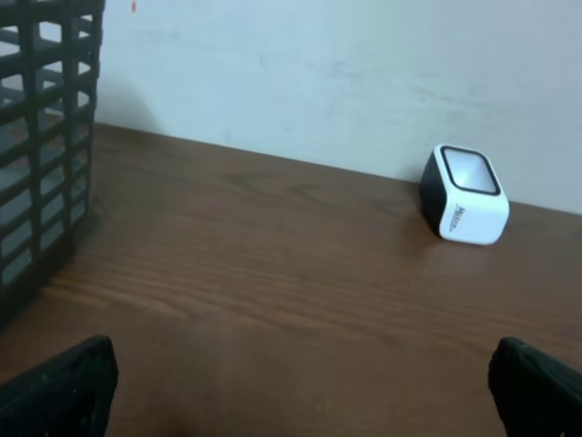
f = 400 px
### How far is the surface at (15, 392) from where the picture was taken in centimetres?
Roughly 6.7 cm

### At what distance from the camera does the surface at (234, 41) appear in centimetres?
Roughly 54.2 cm

### What's the z-distance of the surface at (35, 266) from the camera in centimetres?
Roughly 28.8 cm

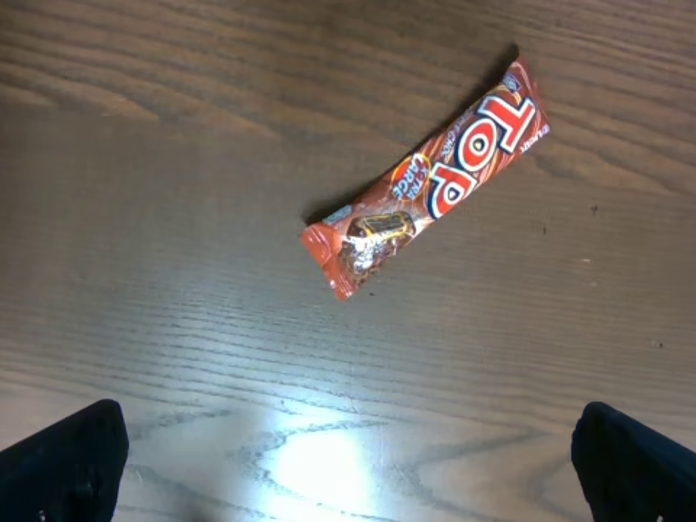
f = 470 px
### How far is the surface at (512, 463) from where the picture was taken in centimetres?
Roughly 34.1 cm

### At what distance from the camera does the surface at (505, 473) appear in centimetres?
Roughly 34.2 cm

### What's the z-distance of the surface at (480, 429) from the camera in centimetres?
Roughly 33.5 cm

